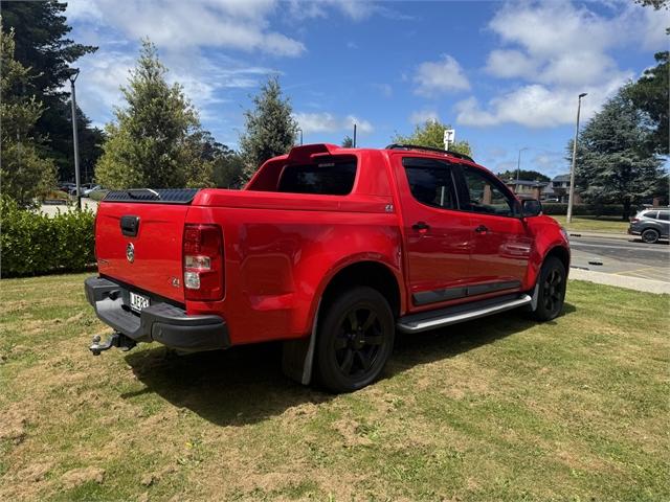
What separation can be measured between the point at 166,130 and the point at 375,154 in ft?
33.6

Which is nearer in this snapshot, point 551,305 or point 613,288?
point 551,305

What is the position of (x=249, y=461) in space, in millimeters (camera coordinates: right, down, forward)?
(-491, 1214, 2883)

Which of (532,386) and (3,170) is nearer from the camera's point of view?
(532,386)

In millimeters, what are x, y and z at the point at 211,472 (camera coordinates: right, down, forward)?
(-681, 1226, 2775)

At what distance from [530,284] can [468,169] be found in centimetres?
168

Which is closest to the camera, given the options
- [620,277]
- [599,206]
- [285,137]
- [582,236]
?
[620,277]

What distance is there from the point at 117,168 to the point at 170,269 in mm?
11298

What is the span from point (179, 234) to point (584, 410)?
312cm

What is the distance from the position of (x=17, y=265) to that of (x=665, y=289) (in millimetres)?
11125

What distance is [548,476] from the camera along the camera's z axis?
9.27 ft

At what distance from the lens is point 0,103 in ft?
34.3

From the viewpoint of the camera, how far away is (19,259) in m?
8.37

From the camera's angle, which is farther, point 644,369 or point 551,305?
point 551,305

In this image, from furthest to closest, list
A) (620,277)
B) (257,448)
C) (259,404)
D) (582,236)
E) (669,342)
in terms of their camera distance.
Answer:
(582,236) > (620,277) > (669,342) > (259,404) > (257,448)

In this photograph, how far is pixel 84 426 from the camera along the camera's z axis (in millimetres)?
3271

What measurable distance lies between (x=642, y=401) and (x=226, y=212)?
3451 millimetres

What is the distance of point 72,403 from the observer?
359 centimetres

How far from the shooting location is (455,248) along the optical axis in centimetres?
465

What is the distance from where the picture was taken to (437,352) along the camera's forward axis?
4906 millimetres

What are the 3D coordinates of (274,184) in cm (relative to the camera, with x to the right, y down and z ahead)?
(-62, -68, 514)

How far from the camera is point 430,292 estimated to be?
448cm

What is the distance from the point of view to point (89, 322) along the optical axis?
5590mm
